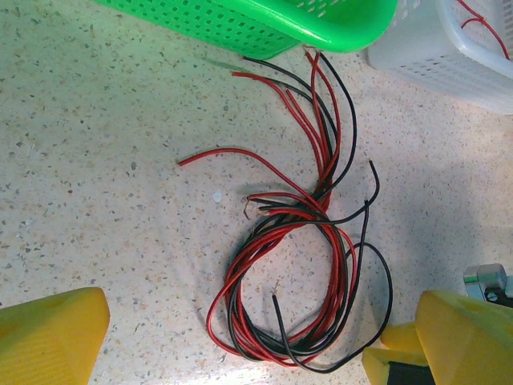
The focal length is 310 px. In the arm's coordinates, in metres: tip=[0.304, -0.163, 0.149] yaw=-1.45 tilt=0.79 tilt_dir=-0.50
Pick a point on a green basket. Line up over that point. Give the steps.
Green basket: at (255, 28)
Spot straight below the gripper: (159, 268)
Offset right in the image ≈ 0.040 m
Offset up in the image ≈ 0.154 m
Image right, in the arm's axes = (cos(yaw), sin(yaw)) = (cos(-1.45), sin(-1.45)) = (0.121, -0.993)
Image up, in the arm's axes = (-sin(yaw), cos(yaw)) = (0.993, 0.121)
Move = offset right * image right + offset up * image up = 0.040 * (0.121, -0.993) + 0.154 * (0.993, 0.121) = (0.158, -0.021) m
New position = tip + move = (0.304, -0.163) + (0.158, -0.021) = (0.462, -0.184) m
Length of the move = sqrt(0.158^2 + (-0.021)^2) = 0.159 m
Already lined up (within 0.02 m)? 0.159 >= 0.02, so no
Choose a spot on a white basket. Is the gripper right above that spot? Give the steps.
White basket: at (425, 48)
Spot straight below the gripper: (159, 268)
Offset right in the image ≈ 0.193 m
Offset up in the image ≈ 0.178 m
Image right, in the arm's axes = (cos(yaw), sin(yaw)) = (cos(-1.45), sin(-1.45)) = (0.121, -0.993)
Image up, in the arm's axes = (-sin(yaw), cos(yaw)) = (0.993, 0.121)
Move = offset right * image right + offset up * image up = 0.193 * (0.121, -0.993) + 0.178 * (0.993, 0.121) = (0.200, -0.170) m
New position = tip + move = (0.304, -0.163) + (0.200, -0.170) = (0.504, -0.333) m
Length of the move = sqrt(0.200^2 + (-0.170)^2) = 0.262 m
Lined up (within 0.02 m)? 0.262 >= 0.02, so no
